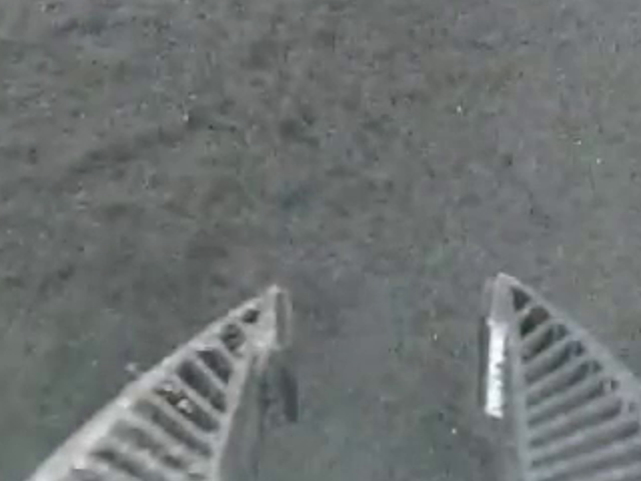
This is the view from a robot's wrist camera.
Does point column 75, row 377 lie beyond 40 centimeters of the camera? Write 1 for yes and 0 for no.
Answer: 0
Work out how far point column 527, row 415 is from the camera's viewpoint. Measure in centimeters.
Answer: 10.5 centimeters
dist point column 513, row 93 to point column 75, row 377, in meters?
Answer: 0.109 meters
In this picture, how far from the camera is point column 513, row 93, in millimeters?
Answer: 199 millimeters
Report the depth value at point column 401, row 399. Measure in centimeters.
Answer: 17.3 centimeters
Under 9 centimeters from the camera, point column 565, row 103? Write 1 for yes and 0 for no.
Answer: 0
